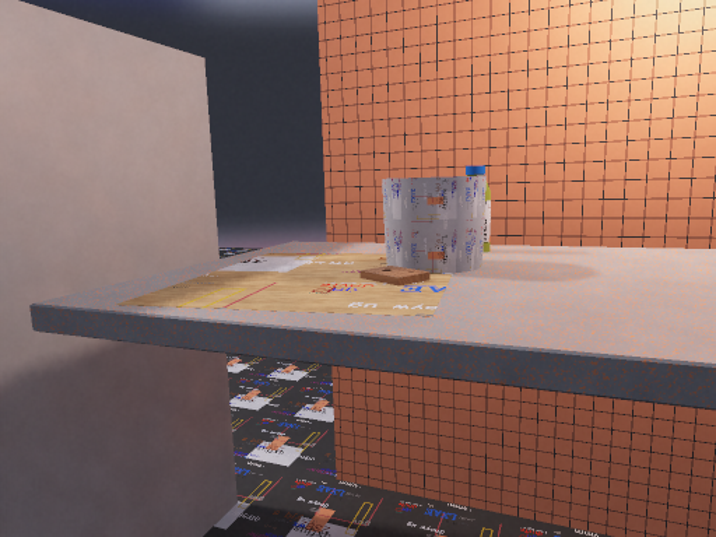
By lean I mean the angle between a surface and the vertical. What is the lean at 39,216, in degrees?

around 0 degrees

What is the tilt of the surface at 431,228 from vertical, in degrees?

around 2 degrees

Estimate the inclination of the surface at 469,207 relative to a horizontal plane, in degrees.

around 89 degrees

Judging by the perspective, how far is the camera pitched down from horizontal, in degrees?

around 10 degrees

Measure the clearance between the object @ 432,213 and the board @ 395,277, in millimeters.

around 13 millimetres

